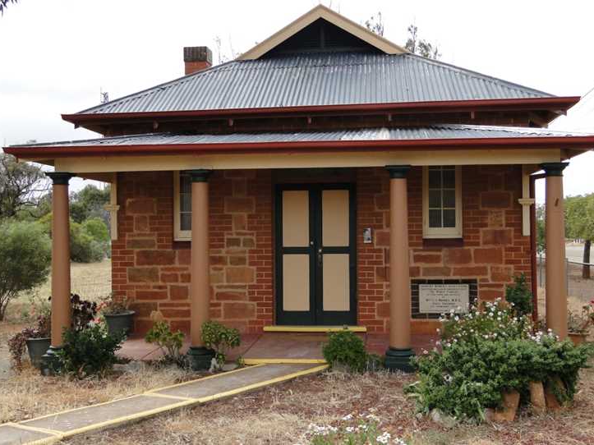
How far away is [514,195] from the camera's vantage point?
8951 mm

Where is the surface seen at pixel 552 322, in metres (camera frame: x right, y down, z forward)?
(3.08, 1.20, 7.25)

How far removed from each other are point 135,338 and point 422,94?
5833 millimetres

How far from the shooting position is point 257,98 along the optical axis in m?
9.97

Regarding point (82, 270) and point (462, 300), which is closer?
point (462, 300)

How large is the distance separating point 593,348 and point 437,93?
4.39 metres

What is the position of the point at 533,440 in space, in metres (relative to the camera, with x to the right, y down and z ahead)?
(1.97, 1.81, 5.00)

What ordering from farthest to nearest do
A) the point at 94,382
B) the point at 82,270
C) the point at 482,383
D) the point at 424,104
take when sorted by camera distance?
the point at 82,270 → the point at 424,104 → the point at 94,382 → the point at 482,383

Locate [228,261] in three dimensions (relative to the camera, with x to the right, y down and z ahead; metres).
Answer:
(-1.06, 0.60, 9.33)

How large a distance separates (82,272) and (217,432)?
70.9 ft

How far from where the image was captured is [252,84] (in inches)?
422

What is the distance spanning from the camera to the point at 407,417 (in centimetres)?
569

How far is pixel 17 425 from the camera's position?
556 cm

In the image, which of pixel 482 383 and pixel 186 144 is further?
pixel 186 144

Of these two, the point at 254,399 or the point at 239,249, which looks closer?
the point at 254,399

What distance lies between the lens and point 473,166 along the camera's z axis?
904 cm

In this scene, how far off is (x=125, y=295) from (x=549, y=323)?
6.15m

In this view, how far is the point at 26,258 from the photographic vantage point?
13.6m

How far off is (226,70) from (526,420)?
8.39 metres

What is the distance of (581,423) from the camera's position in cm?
540

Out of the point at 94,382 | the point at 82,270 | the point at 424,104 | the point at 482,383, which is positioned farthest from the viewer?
the point at 82,270

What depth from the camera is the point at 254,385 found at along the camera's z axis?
22.0 feet

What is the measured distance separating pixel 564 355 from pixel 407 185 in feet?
13.0
